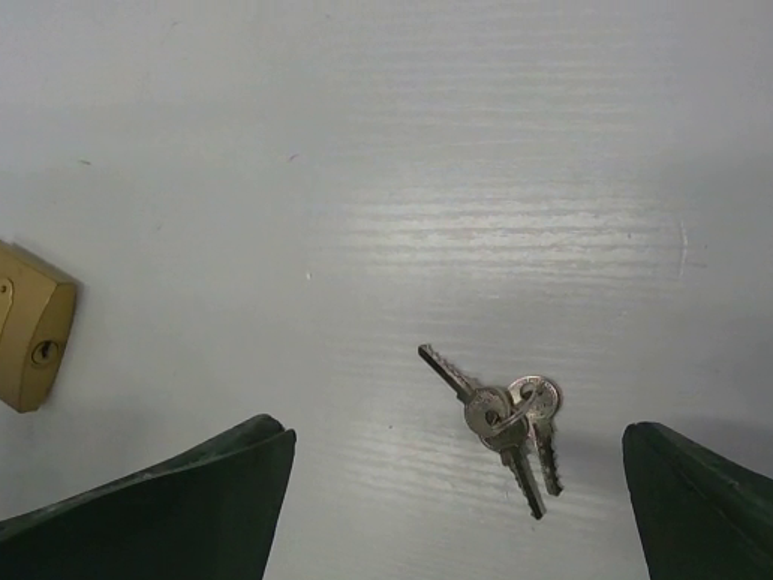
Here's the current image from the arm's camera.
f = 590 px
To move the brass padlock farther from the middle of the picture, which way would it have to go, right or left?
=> Left.
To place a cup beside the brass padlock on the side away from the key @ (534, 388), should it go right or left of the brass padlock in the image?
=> Left.
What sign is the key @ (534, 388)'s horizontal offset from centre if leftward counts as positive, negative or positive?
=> Negative.
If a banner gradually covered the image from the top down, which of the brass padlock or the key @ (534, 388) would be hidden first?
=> The brass padlock.
